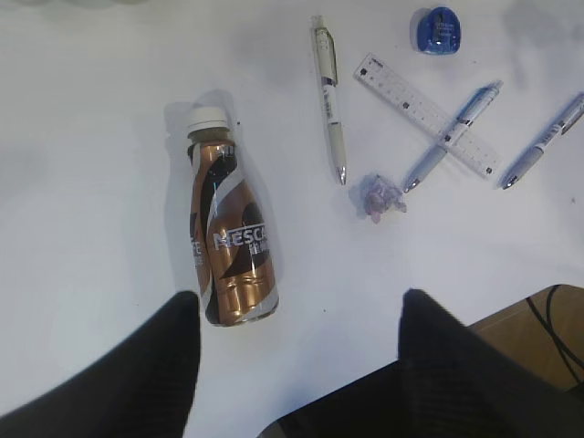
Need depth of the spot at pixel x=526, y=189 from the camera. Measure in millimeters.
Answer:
roughly 452 mm
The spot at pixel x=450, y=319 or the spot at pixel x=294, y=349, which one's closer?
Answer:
the spot at pixel x=450, y=319
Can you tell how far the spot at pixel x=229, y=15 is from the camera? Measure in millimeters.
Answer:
roughly 381 mm
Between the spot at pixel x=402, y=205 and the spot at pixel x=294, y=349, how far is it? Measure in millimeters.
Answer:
roughly 161 mm
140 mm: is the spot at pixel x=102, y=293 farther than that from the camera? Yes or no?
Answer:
yes
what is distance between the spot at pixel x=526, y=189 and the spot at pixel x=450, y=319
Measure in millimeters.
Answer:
roughly 405 mm
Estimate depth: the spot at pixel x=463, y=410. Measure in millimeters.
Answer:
roughly 82 mm
